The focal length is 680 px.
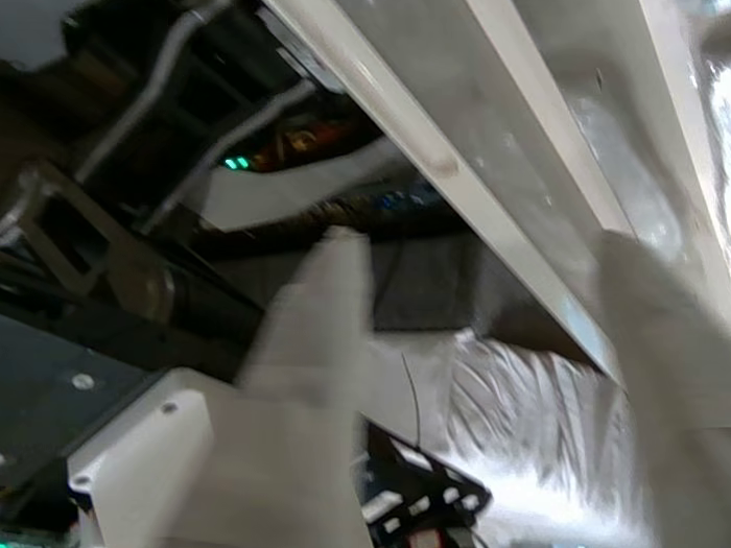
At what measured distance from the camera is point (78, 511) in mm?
511

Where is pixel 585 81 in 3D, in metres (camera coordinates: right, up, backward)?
(0.149, 0.130, -0.454)

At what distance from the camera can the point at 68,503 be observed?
0.51 metres

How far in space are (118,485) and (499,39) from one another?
0.39m

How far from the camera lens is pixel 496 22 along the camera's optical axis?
258 millimetres

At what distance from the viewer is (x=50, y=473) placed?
1.618ft

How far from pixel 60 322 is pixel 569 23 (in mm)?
357

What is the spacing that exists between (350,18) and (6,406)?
0.35m

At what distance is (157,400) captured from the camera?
466mm

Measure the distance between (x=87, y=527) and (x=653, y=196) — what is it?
512mm

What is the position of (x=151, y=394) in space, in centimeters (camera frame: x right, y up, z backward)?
(-14.4, -8.2, -47.0)

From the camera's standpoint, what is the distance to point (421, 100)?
23.4cm

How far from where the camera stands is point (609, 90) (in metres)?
0.46

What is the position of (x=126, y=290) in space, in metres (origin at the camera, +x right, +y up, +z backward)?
(-0.200, -0.014, -0.588)

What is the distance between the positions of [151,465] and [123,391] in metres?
0.06

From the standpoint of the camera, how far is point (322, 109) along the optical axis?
0.85m

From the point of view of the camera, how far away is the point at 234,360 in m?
0.52
